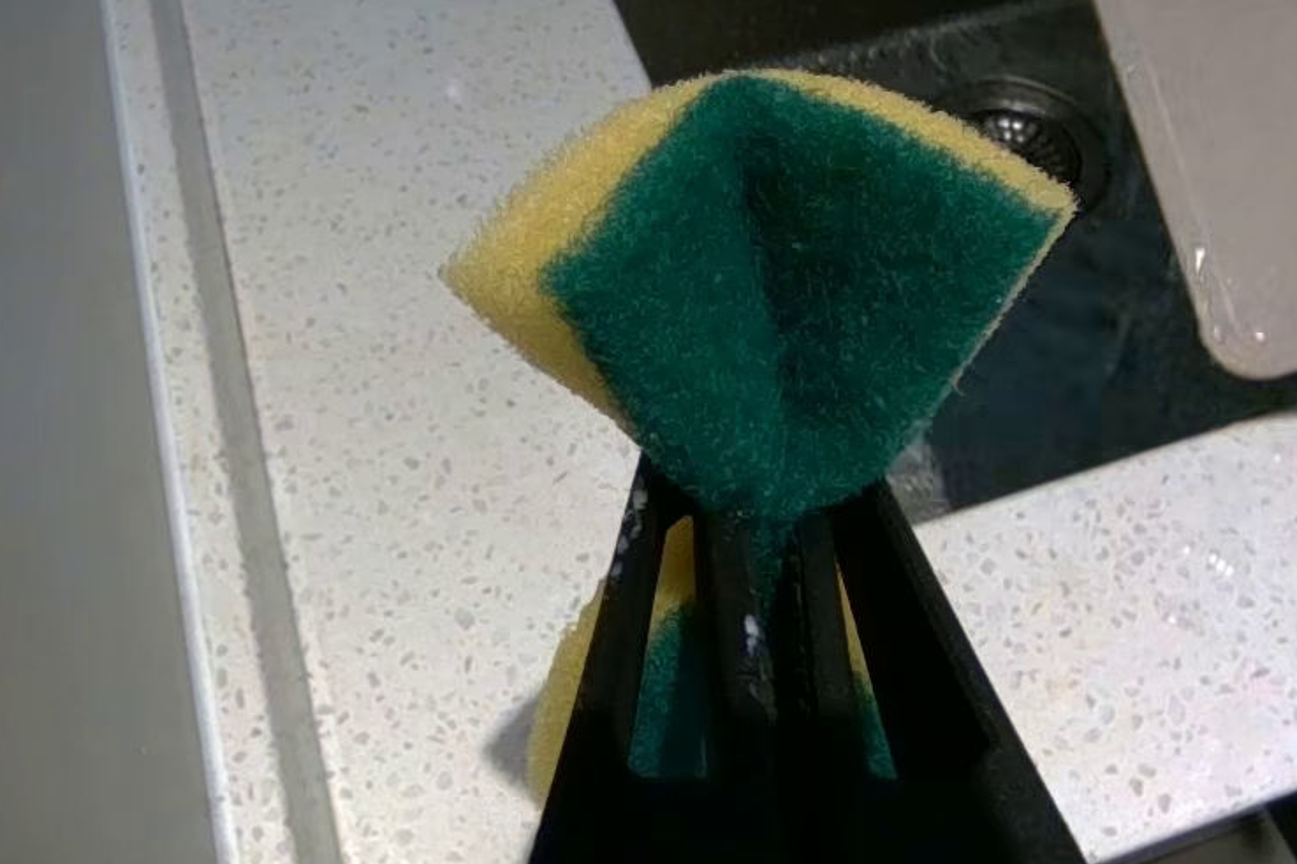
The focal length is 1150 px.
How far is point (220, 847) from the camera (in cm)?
25.1
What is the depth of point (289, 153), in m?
0.393
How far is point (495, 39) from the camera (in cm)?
42.5
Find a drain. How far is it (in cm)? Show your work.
Location: (1014, 109)
Edge pixels: (974, 82), (1103, 174)
Size in the image = √((1103 − 974)² + (174 − 82)²) = 158 px
Physical size ≈ 9.5 cm
Depth = focal length × physical size ÷ size in the image = 1150 × 9.5 ÷ 158 = 69.1 cm
